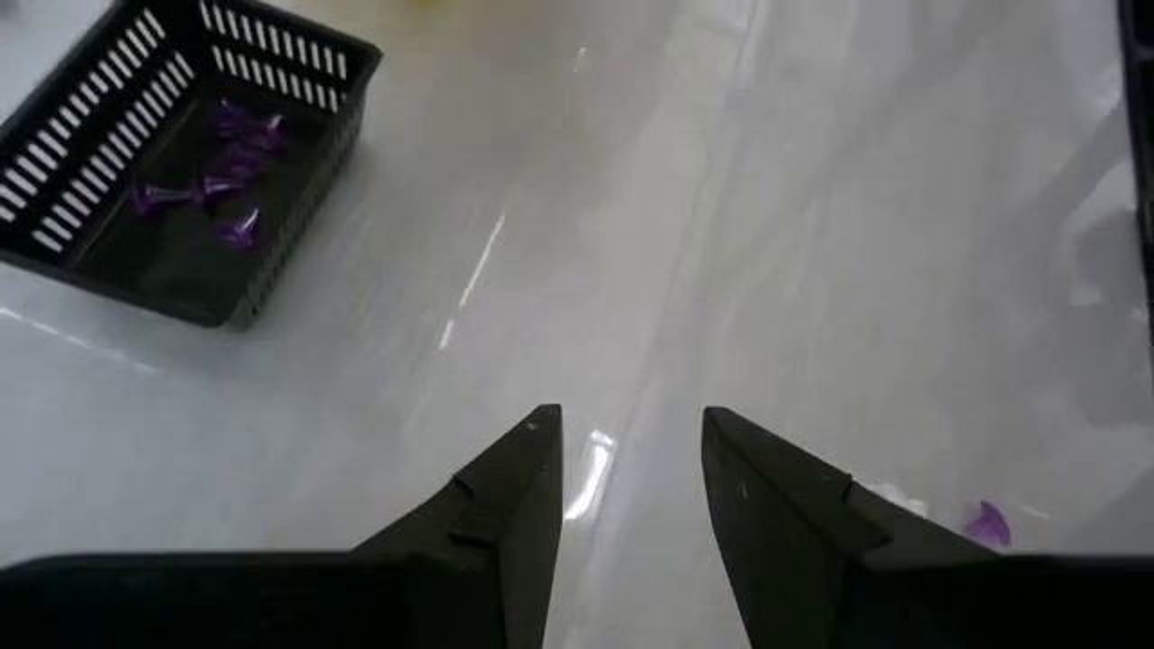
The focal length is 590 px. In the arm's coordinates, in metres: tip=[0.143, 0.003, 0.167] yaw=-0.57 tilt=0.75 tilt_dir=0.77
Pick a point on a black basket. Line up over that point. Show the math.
Black basket: pixel (105, 134)
Spot straight below the gripper: (528, 508)
Gap right in the image ≈ -0.203 m
Gap up in the image ≈ 0.159 m
Image right, in the arm's axes = (cos(yaw), sin(yaw)) = (cos(-0.57), sin(-0.57)) = (0.842, -0.540)
Image up, in the arm's axes = (-sin(yaw), cos(yaw)) = (0.540, 0.842)
Move = gap right × image right + gap up × image up = -0.203 × (0.842, -0.540) + 0.159 × (0.540, 0.842) = (-0.085, 0.243) m
New position = tip + move = (0.143, 0.003) + (-0.085, 0.243) = (0.058, 0.246) m
Distance to move = √((-0.085)² + 0.243²) = 0.257 m
Lined up to begin with (within 0.02 m)? 0.257 ≥ 0.02, so no
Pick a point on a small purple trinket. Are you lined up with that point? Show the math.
Small purple trinket: pixel (987, 529)
Spot straight below the gripper: (528, 508)
Gap right in the image ≈ 0.250 m
Gap up in the image ≈ -0.010 m
Image right, in the arm's axes = (cos(yaw), sin(yaw)) = (cos(-0.57), sin(-0.57)) = (0.842, -0.540)
Image up, in the arm's axes = (-sin(yaw), cos(yaw)) = (0.540, 0.842)
Move = gap right × image right + gap up × image up = 0.250 × (0.842, -0.540) + (-0.010) × (0.540, 0.842) = (0.205, -0.143) m
New position = tip + move = (0.143, 0.003) + (0.205, -0.143) = (0.348, -0.140) m
Distance to move = √(0.205² + (-0.143)²) = 0.250 m
Lined up (within 0.02 m)? 0.250 ≥ 0.02, so no
